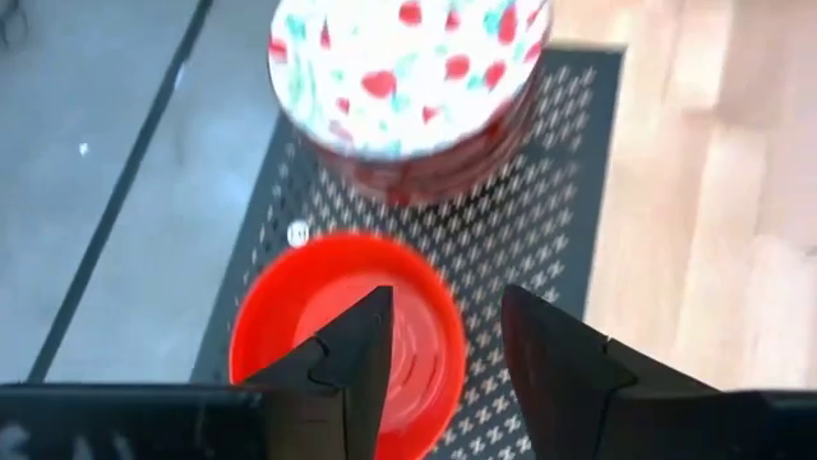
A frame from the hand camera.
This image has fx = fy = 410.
Prompt: Give me the side offset to the red mini bowl located at (322,276), measured from the fingertips.
[a] 2.4in left
[b] 2.4in right
Response: [a]

Prompt: Along the approach direction, how far is the red mini bowl located at (322,276) past the fingertips?
[a] 1.3in
[b] 2.4in
[c] 4.6in
Response: [c]

